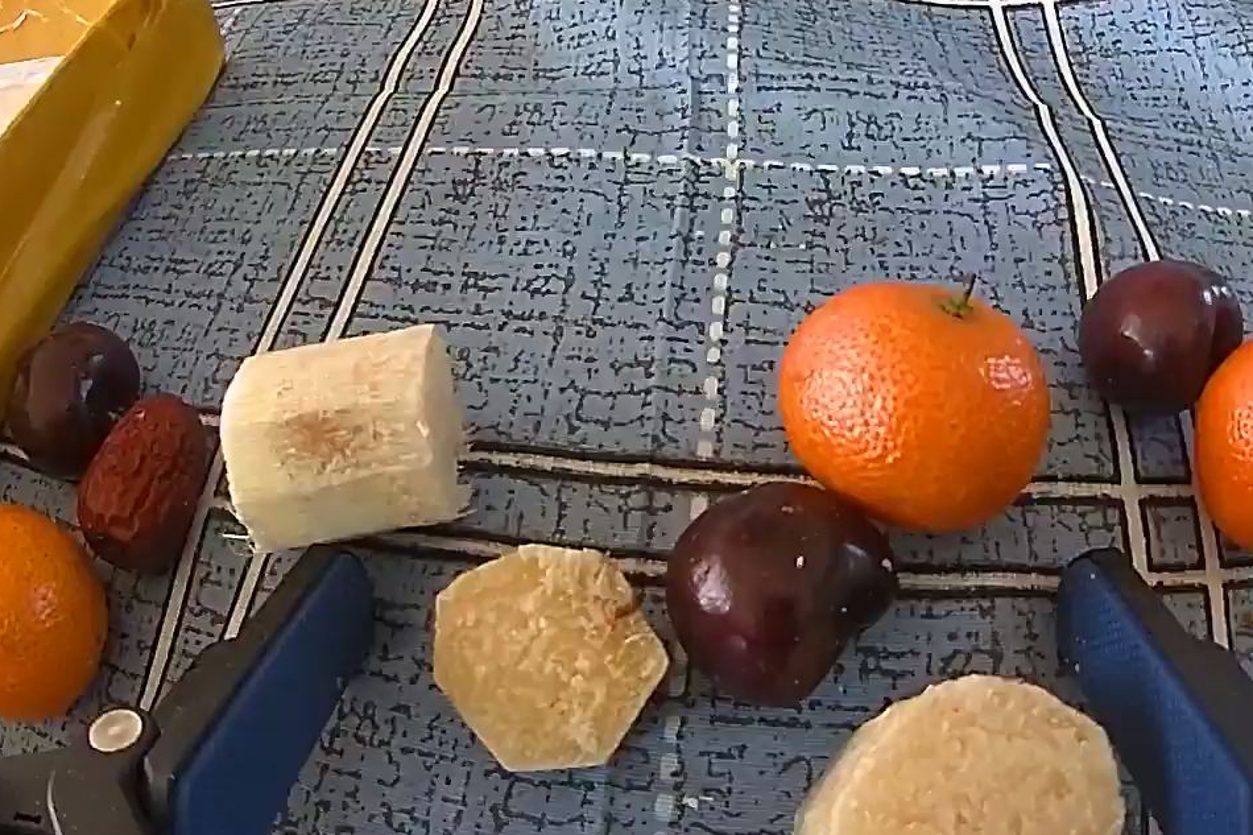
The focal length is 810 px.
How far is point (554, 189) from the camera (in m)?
0.16
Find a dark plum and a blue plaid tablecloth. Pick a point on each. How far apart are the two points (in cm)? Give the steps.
Dark plum: at (773, 591), depth: about 9.3 cm
Blue plaid tablecloth: at (720, 62), depth: about 17.6 cm
Gap in the image plane: about 9.0 cm
Depth gap = 17.6 - 9.3 = 8.3 cm
Straight-line distance = sqrt(gap in the image plane^2 + depth gap^2) = sqrt(9.0^2 + 8.3^2) = 12.2 cm
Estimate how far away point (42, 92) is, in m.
0.12
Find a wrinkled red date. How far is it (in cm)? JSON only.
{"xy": [148, 480], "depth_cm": 10.3}
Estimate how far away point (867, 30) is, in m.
0.19
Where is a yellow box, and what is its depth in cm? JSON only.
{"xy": [60, 87], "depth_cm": 12.8}
